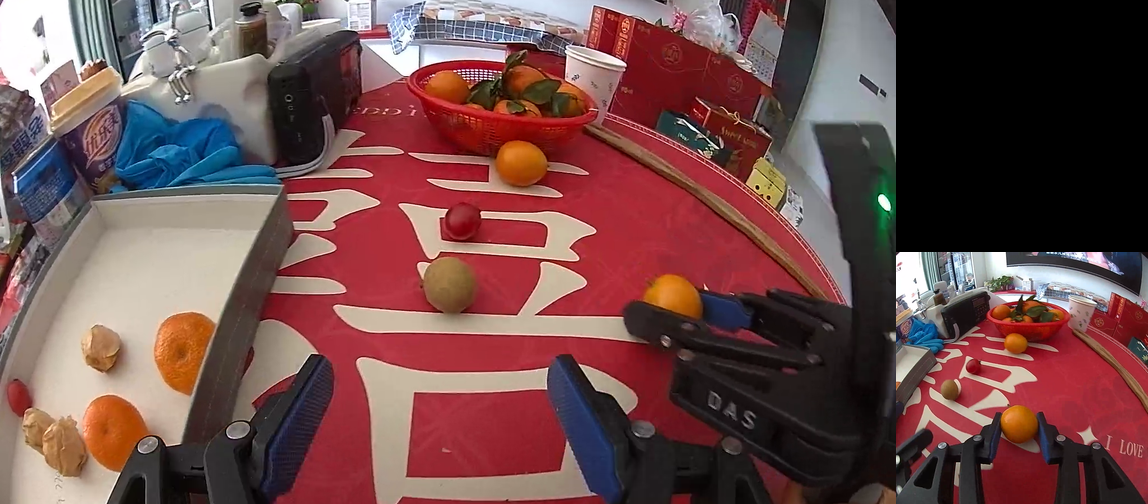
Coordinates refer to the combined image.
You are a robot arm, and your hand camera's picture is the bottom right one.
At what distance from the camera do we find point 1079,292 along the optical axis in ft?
3.148

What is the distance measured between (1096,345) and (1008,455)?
243mm

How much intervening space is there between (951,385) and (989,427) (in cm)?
8.3

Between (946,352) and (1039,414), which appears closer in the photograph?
(1039,414)

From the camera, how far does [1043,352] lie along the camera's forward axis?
198 millimetres

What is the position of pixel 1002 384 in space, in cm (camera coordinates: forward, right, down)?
(15.7, -2.6, 0.8)

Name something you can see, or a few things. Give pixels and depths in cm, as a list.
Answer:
- red bench (1076,387): 15.0 cm
- brown fruit (950,390): 13.0 cm
- small orange (1019,423): 8.9 cm

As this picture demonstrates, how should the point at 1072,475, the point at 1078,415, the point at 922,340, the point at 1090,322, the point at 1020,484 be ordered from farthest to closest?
the point at 1090,322
the point at 922,340
the point at 1078,415
the point at 1020,484
the point at 1072,475

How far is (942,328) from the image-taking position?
0.737 ft

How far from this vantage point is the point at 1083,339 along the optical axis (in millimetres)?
222

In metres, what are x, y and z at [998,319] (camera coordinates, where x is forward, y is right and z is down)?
(0.214, -0.045, -0.116)

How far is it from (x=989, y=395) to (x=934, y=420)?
86 mm

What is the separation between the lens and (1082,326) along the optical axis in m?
0.242

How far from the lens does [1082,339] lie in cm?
22.4

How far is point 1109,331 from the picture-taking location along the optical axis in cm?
91.6

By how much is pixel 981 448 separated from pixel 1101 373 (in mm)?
196

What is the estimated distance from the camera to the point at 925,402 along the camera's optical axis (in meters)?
0.138

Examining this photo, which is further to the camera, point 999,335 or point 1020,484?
point 999,335
